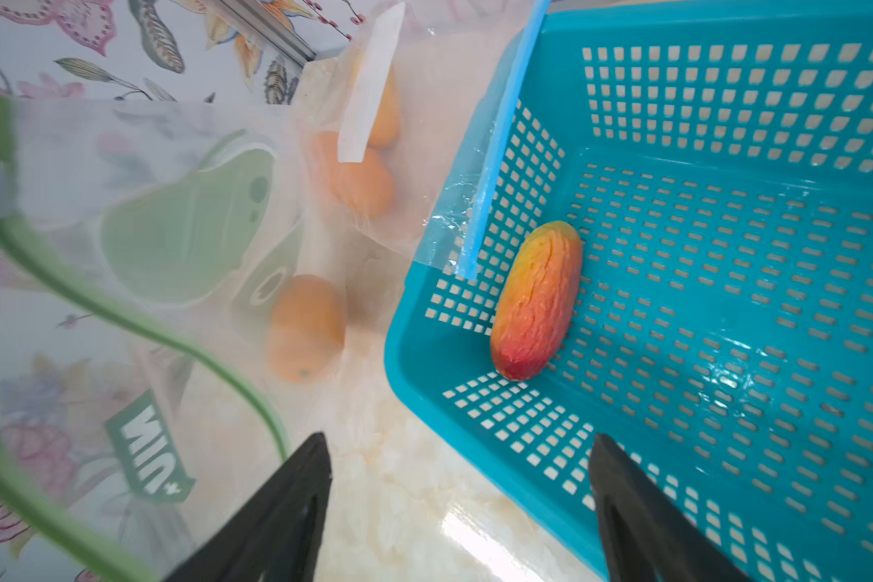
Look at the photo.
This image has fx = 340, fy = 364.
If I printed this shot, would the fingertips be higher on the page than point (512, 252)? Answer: no
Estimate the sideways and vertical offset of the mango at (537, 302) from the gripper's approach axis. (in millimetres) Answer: right by 50 mm, down by 45 mm
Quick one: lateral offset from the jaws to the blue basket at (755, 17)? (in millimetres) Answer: right by 144 mm
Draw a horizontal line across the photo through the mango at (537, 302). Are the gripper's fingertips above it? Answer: no
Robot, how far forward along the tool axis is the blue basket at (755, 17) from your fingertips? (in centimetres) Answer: 14.2 cm
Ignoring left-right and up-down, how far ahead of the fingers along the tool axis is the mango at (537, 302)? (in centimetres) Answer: 14.6 cm
